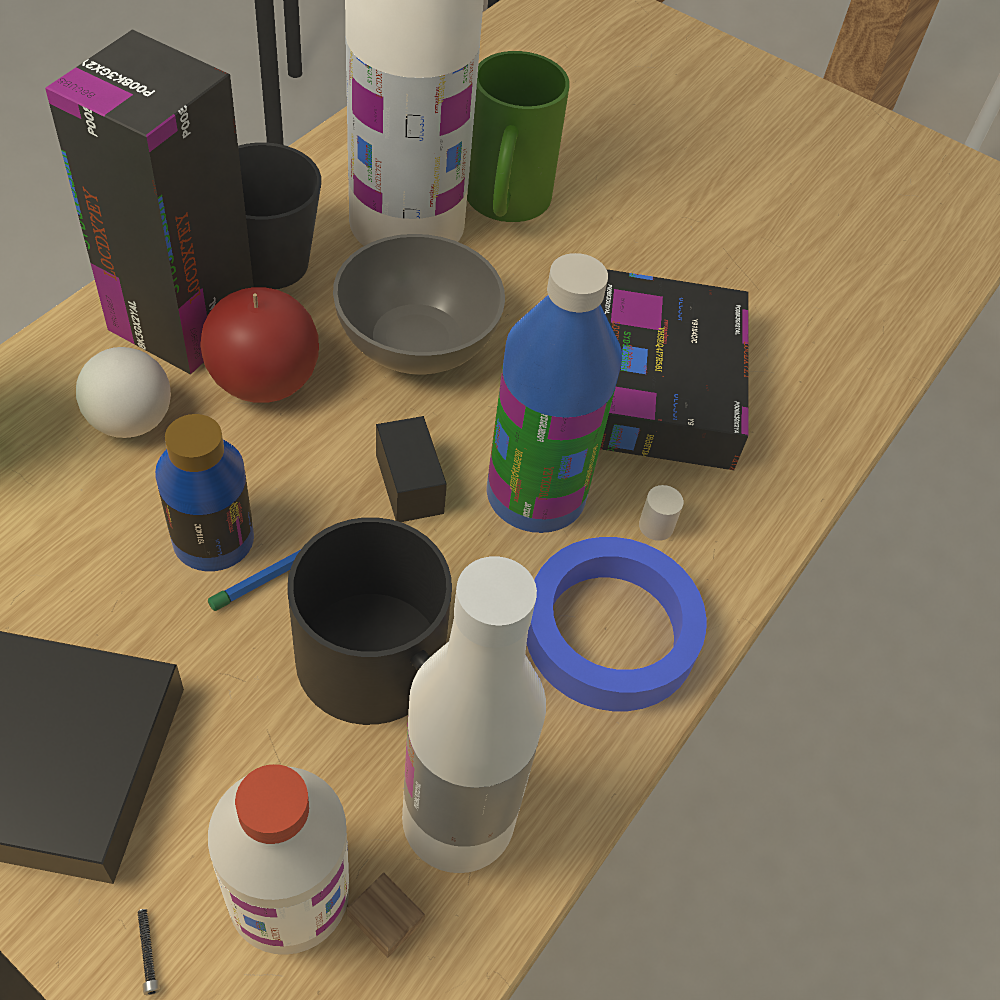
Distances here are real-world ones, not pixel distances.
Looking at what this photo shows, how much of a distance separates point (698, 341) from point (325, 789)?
415 millimetres

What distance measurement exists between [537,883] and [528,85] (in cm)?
58.0

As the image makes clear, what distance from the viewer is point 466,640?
1.452 feet

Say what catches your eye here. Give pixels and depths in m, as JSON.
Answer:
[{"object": "box", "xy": [678, 370], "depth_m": 0.773}, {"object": "block", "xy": [410, 469], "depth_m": 0.711}]

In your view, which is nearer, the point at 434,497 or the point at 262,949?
the point at 262,949

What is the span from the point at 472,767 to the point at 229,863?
11.3 cm

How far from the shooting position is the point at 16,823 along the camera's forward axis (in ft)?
1.86

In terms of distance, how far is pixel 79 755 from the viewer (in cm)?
58.8

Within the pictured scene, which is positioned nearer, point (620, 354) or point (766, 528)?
point (620, 354)

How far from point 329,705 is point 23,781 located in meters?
0.16

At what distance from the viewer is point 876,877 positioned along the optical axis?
1442 millimetres

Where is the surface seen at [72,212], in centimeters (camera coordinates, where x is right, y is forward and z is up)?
(-73.6, 200.5, 49.5)

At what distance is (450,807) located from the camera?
53.1cm

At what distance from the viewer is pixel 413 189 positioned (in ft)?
2.66

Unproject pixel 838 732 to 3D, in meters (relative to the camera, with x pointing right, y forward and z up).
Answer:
(0.452, 1.554, -0.310)

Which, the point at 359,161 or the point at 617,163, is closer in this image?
the point at 359,161

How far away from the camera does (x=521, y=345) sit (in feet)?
2.06

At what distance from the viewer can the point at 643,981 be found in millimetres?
1345
